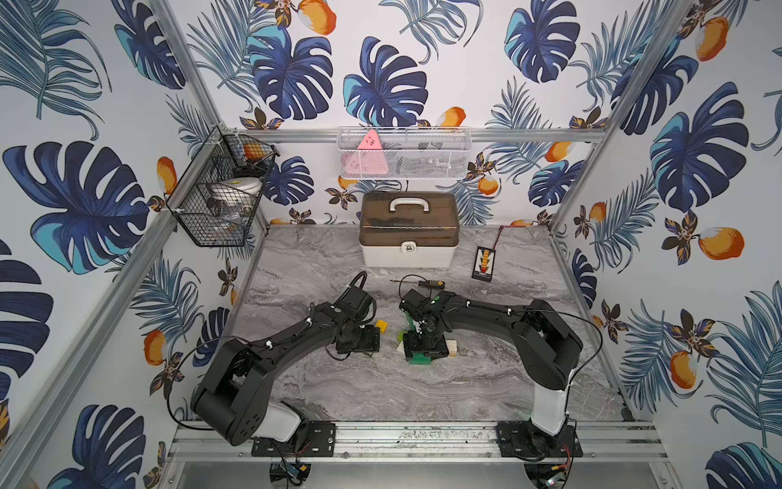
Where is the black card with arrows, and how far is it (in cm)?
(483, 269), 107.6 cm
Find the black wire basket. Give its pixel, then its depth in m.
(217, 196), 0.820 m
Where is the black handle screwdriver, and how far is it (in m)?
(436, 284), 1.025 m
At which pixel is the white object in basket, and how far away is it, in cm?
(236, 188), 81.0 cm
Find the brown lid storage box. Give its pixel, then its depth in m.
(398, 230), 0.953 m
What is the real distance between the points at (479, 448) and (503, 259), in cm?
63.8
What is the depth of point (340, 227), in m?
1.245
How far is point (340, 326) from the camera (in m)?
0.626
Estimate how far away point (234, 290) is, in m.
1.061
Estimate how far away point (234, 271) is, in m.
1.067
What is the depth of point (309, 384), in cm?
84.8
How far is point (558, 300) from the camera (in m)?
1.020
